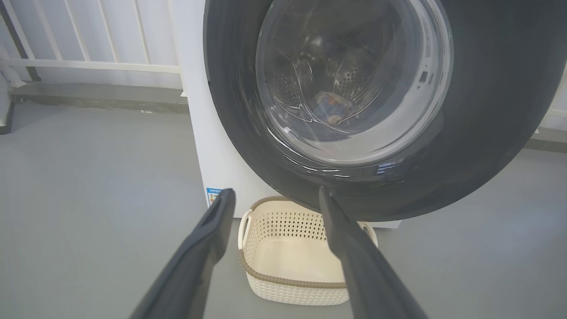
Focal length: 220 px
Given the door located at (487, 110) and pixel (145, 130), return the one closer to the camera.

The door located at (487, 110), I think.

Given pixel (477, 130) and the cream basket located at (292, 261), return the one closer to the camera.

Pixel (477, 130), I think.

Given pixel (118, 277) and pixel (404, 258), return the one closer to the camera.

Pixel (118, 277), I think.

Given pixel (526, 119) and pixel (467, 282), return the one closer to the camera.

Pixel (526, 119), I think.

